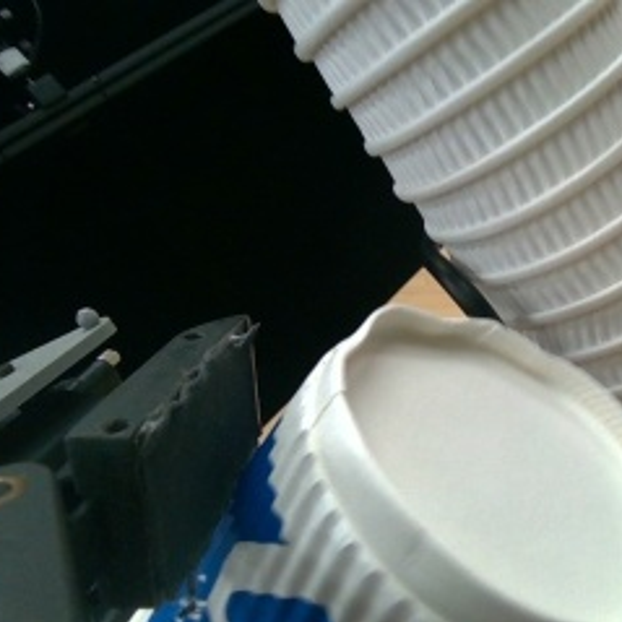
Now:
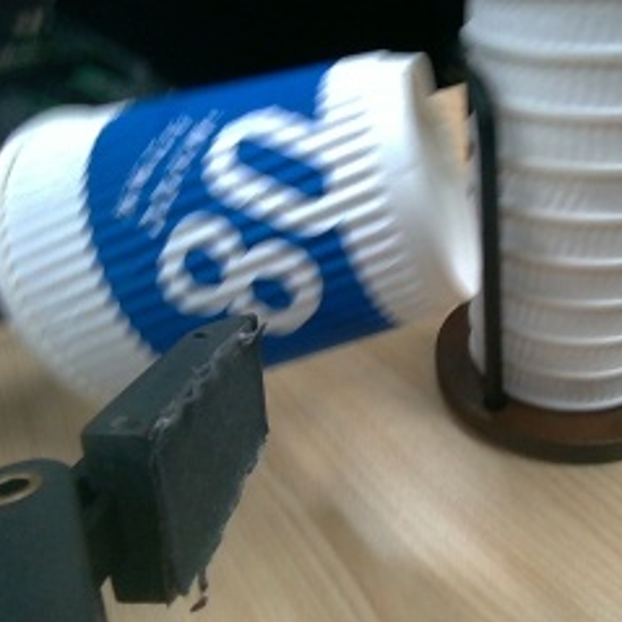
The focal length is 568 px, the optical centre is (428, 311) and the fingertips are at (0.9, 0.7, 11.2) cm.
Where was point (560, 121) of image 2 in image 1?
[509, 227]
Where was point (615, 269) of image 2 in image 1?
out of view
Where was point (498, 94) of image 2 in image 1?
[428, 237]
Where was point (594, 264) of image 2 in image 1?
out of view
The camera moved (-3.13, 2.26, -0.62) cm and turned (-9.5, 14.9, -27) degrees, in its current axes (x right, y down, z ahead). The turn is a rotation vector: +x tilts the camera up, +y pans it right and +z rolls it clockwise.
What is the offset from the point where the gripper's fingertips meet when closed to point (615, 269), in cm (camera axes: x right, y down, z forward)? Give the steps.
Match in image 1: out of view, so can't triangulate
Depth ≈ 17.0 cm
Right of the camera = (x − centre x) × depth ÷ focal length = (615 − 428) × 17.0 ÷ 568 = 5.6 cm
Down from the camera = (y − centre y) × depth ÷ focal length = (269 − 311) × 17.0 ÷ 568 = -1.3 cm
From the fingertips = (right, down, depth) − fingertips = (5.6, -1.3, 17.0) − (0.9, 0.7, 11.2) = (4.7, -2.0, 5.8) cm
Between the fingers? no
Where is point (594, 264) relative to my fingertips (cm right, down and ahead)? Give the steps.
Match in image 1: out of view, so can't triangulate
Depth ≈ 16.8 cm
Right of the camera = (x − centre x) × depth ÷ focal length = (594 − 428) × 16.8 ÷ 568 = 4.9 cm
Down from the camera = (y − centre y) × depth ÷ focal length = (264 − 311) × 16.8 ÷ 568 = -1.4 cm
From the fingertips = (right, down, depth) − fingertips = (4.9, -1.4, 16.8) − (0.9, 0.7, 11.2) = (4.0, -2.1, 5.6) cm
Between the fingers? no
